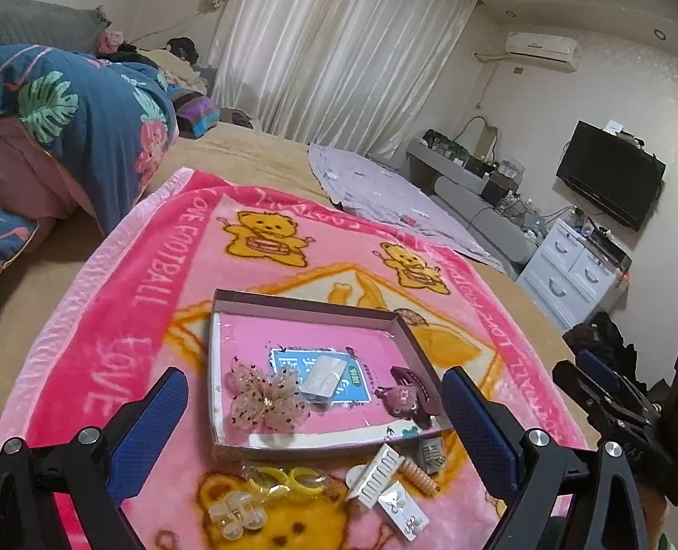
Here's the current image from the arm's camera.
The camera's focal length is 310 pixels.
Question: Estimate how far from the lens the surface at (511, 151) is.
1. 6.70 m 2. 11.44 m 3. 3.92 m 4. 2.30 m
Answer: 4

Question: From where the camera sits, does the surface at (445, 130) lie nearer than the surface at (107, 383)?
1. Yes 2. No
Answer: 2

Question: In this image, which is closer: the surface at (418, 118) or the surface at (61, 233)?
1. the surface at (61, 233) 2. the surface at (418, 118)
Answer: 1

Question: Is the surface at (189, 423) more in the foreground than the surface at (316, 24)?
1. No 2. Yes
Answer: 2

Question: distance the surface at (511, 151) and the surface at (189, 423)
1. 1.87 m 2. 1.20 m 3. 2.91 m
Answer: 3

